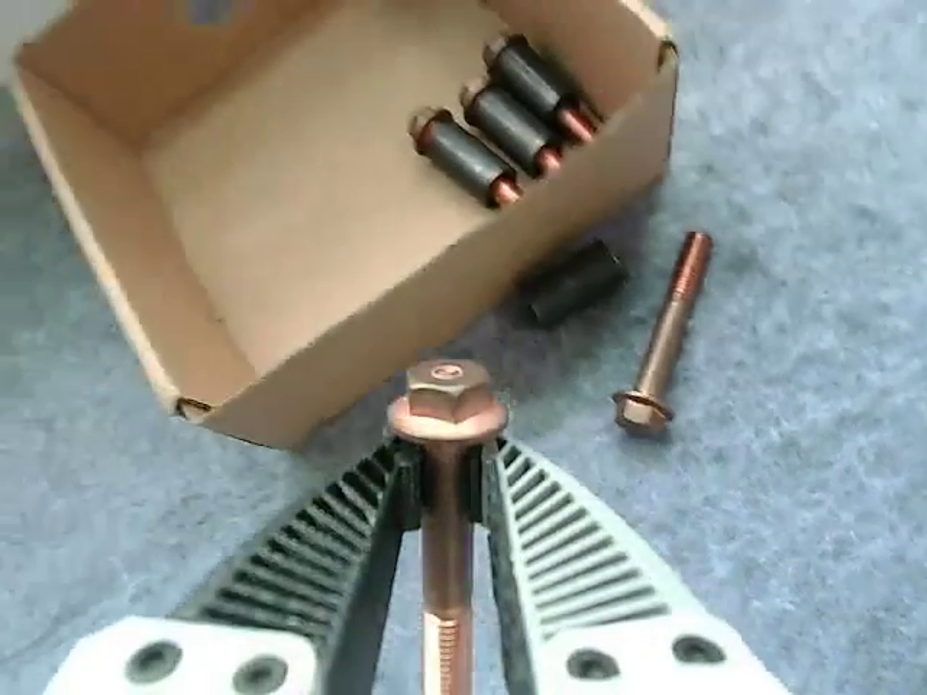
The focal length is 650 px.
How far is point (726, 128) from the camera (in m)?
0.241
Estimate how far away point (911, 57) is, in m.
0.236
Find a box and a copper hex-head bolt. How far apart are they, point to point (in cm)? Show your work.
Box: pixel (275, 246), depth ~ 26.3 cm
Copper hex-head bolt: pixel (645, 413), depth ~ 20.7 cm
Difference in the image plane ~ 14.5 cm
Depth difference = 26.3 - 20.7 = 5.6 cm
Straight-line distance = sqrt(difference in the image plane**2 + depth difference**2) = sqrt(14.5**2 + 5.6**2) = 15.5 cm
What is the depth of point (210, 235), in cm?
27.1
